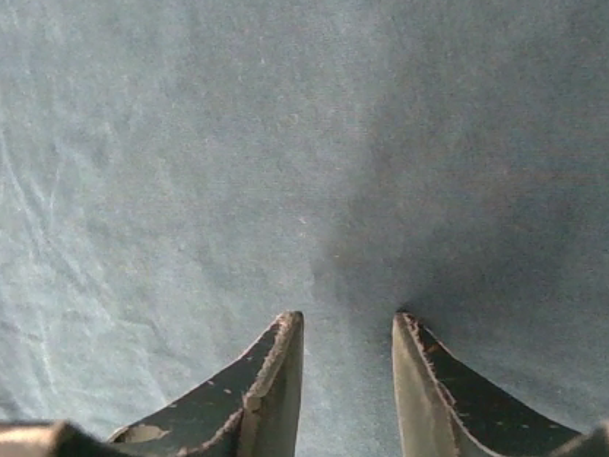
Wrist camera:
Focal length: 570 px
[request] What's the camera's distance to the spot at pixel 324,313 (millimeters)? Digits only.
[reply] 164
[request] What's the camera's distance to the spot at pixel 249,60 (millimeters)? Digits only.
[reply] 148
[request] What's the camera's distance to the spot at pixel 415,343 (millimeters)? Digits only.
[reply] 115
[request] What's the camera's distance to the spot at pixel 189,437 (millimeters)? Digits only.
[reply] 72
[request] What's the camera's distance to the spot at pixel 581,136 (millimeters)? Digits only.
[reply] 106
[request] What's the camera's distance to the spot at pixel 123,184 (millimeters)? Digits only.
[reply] 199
